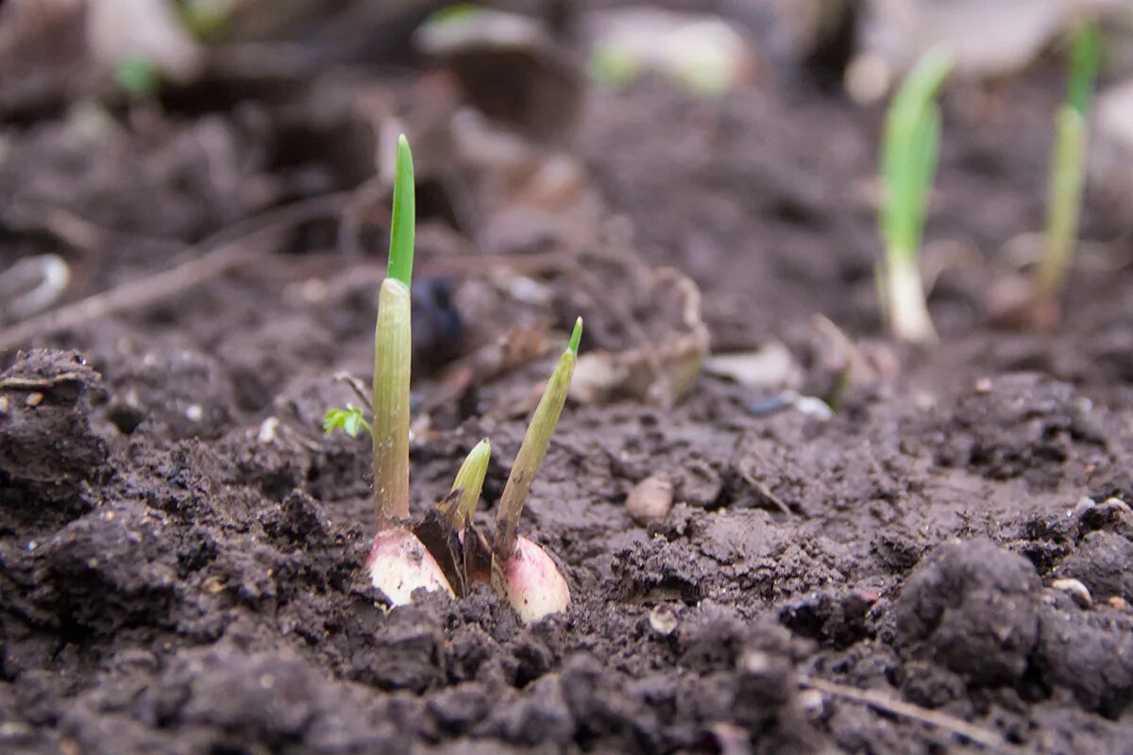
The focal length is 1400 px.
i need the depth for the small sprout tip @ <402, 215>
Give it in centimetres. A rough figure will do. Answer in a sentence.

The z-distance from the camera to the small sprout tip @ <402, 215> is 28 centimetres.

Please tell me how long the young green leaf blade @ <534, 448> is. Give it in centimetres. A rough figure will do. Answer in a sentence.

Measured end to end, the young green leaf blade @ <534, 448> is approximately 5 centimetres.

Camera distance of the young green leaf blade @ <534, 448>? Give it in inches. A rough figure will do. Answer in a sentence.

The z-distance from the camera to the young green leaf blade @ <534, 448> is 11 inches.

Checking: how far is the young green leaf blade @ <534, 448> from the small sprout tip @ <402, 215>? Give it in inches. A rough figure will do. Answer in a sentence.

A string stretched from the young green leaf blade @ <534, 448> to the small sprout tip @ <402, 215> would measure 2 inches.

